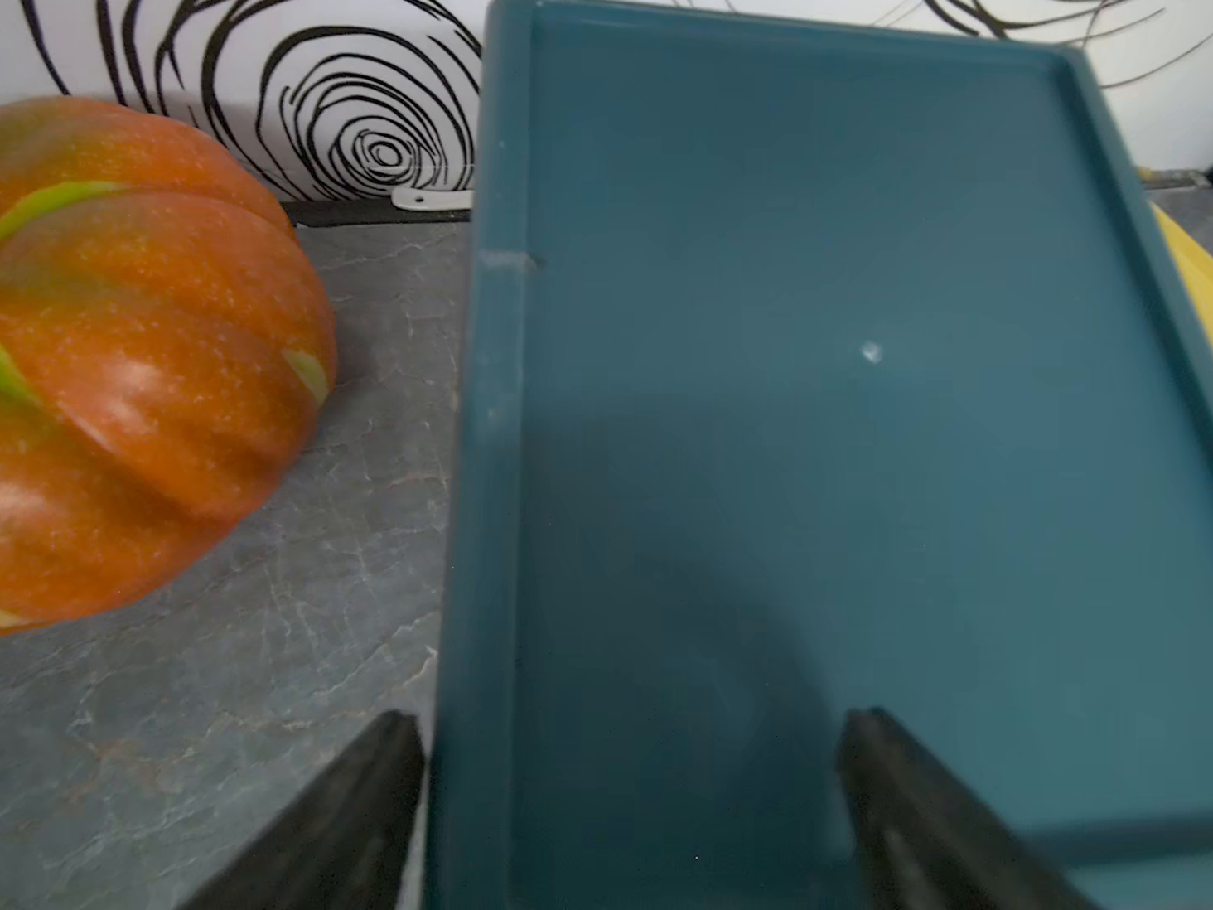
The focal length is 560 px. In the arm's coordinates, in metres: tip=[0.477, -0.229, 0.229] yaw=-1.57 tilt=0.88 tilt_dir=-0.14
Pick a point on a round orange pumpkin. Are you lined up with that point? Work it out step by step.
Round orange pumpkin: pixel (74, 421)
Where the gripper would land if lowered straight down: (626, 731)
Error right in the image: about -0.182 m
Error up in the image: about 0.087 m
Image right, in the arm's axes = (cos(yaw), sin(yaw)) = (cos(-1.57), sin(-1.57)) = (0.001, -1.000)
Image up, in the arm's axes = (-sin(yaw), cos(yaw)) = (1.000, 0.001)
Move = error right * image right + error up * image up = -0.182 * (0.001, -1.000) + 0.087 * (1.000, 0.001) = (0.087, 0.182) m
Goal = tip + move = (0.477, -0.229) + (0.087, 0.182) = (0.564, -0.047) m
Length of the move = sqrt(0.087^2 + 0.182^2) = 0.202 m
Lined up (within 0.02 m)? 0.202 >= 0.02, so no
